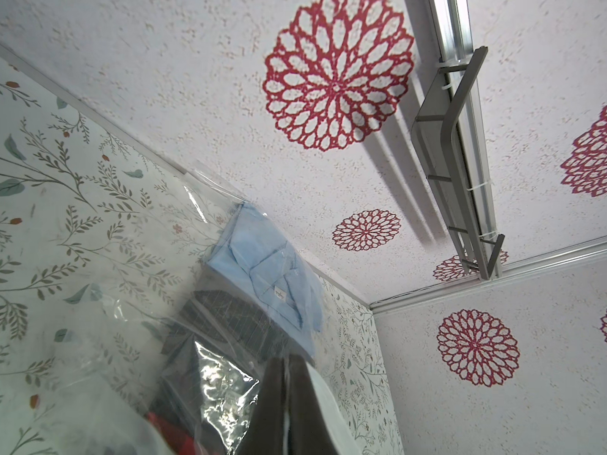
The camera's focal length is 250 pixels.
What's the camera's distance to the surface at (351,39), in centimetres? Looks like 30.2 cm.
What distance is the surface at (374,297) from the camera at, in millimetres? Close to 961 mm.
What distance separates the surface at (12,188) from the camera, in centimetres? About 22.7 cm from the camera.
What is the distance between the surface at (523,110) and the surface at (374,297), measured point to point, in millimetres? Looks like 694 mm.
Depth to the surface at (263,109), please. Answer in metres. I'd say 0.358 m.
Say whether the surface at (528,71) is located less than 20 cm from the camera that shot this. Nope
